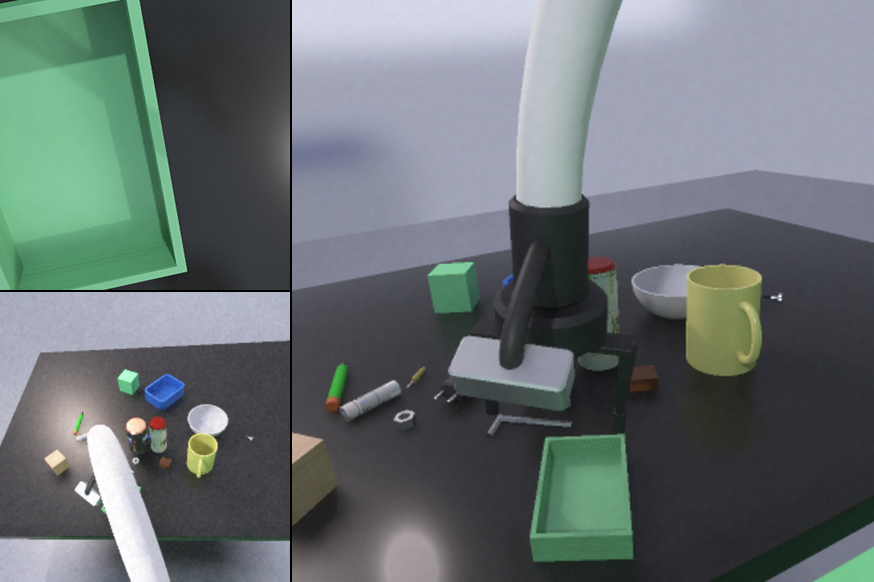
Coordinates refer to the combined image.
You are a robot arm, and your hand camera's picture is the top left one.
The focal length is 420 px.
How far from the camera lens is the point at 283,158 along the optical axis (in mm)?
180

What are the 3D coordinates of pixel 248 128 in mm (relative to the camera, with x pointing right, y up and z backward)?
(43, 7, -173)

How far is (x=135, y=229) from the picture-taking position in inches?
7.25

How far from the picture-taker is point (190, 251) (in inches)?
7.72

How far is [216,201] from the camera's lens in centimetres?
18.6

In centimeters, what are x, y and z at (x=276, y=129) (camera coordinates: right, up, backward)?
(5.5, 0.7, -17.4)

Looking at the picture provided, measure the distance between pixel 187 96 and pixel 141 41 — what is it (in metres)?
0.04

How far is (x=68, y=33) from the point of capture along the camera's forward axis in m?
0.15

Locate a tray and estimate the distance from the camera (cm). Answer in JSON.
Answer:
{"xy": [51, 139], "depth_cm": 16.3}

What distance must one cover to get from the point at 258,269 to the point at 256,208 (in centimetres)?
3.6

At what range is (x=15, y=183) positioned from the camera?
16.9 cm

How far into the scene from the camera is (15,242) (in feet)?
0.59

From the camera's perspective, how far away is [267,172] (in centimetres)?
18.2

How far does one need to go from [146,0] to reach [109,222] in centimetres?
9.2

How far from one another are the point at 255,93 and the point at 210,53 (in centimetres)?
2.6
